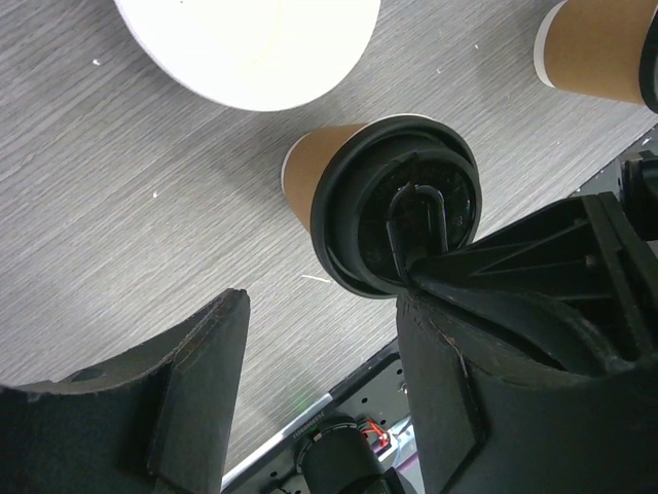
TCP lateral offset to the white bowl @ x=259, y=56 = 3.3 cm left
TCP to the white bowl along tool axis = 13.3 cm
L/R of the cup @ x=385, y=195 w.r.t. gripper = right
the cup @ x=385, y=195 forward separation from the fingertips along the approach axis = 4.4 cm
